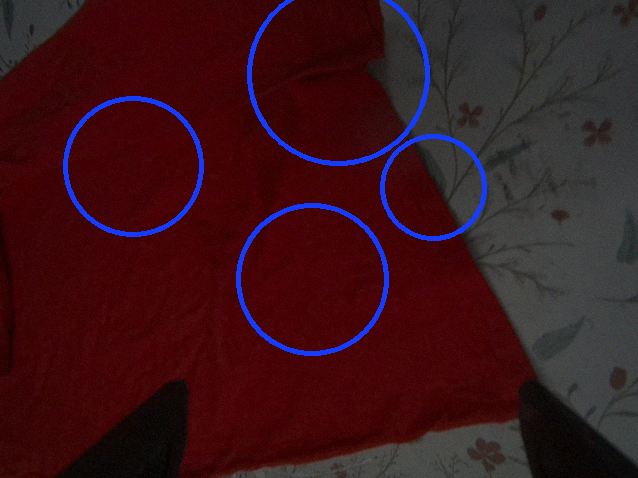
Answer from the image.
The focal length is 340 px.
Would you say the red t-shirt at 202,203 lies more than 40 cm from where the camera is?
no
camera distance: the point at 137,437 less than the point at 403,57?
yes
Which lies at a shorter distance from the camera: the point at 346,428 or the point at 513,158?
point at 513,158
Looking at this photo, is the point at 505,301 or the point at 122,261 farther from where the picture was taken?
point at 122,261
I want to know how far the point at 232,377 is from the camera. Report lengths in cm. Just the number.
25.7
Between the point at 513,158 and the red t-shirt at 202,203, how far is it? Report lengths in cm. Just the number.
20.5
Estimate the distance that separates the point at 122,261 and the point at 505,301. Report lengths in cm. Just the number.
28.2
